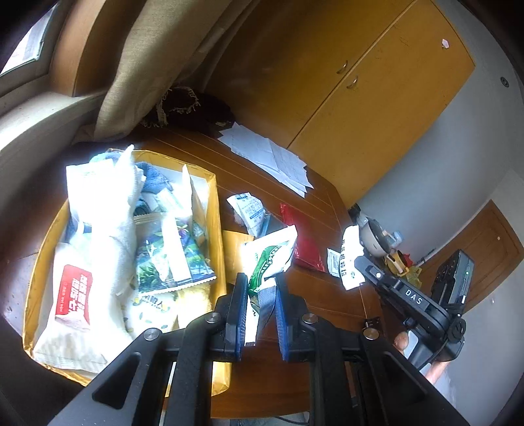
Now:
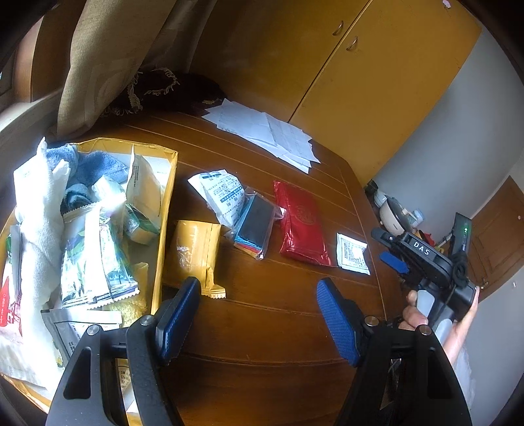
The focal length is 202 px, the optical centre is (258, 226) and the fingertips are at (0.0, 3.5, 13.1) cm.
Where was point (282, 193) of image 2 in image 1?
[287, 214]
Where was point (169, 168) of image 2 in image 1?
[207, 187]
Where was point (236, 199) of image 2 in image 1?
[260, 217]
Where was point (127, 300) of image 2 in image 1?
[201, 286]
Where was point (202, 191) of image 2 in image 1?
[238, 210]
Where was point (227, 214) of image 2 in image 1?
[253, 228]
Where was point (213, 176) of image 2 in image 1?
[243, 197]
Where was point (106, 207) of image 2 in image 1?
[179, 216]
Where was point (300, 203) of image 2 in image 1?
[300, 223]
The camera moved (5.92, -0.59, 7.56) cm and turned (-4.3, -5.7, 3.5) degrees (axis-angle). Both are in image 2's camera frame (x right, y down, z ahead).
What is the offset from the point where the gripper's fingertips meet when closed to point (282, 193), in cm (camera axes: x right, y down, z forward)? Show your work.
Same point in image 1: (287, 214)
Lens distortion: small
Corrected for the turn = (287, 214) rotated by (4.3, 5.7, -3.5) degrees = (307, 196)
Disparity in x = 307 − 282 = 25 px
Pixels from centre = 307 − 258 = 49 px
Depth = (focal length × move right − pixels from centre × move ahead) / disparity = (202 × 5.92 − 49 × 7.56) / 25 = (1195.84 − 370.44) / 25 = 825.4 / 25 = 33.0 cm
Right of the camera = (x − centre x) × depth / focal length = (282 − 258) × 33.0 / 202 = 3.9 cm
Down from the camera = (y − centre y) × depth / focal length = (193 − 226) × 33.0 / 202 = -5.4 cm
Offset = (right, down, depth) − fingertips = (3.9, -5.4, 33.0) − (0.0, 3.5, 13.1) = (3.9, -8.9, 19.9) cm
Between the fingers? no
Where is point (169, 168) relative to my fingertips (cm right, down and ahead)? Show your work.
Same point in image 1: (207, 187)
Lens distortion: too large to triangulate
Estimated depth ≈ 24.2 cm
Right of the camera ≈ -12.0 cm
Down from the camera ≈ -7.7 cm
Offset = (right, down, depth) − fingertips = (-12.0, -7.7, 24.2) − (0.0, 3.5, 13.1) = (-12.0, -11.2, 11.1) cm
Between the fingers? no
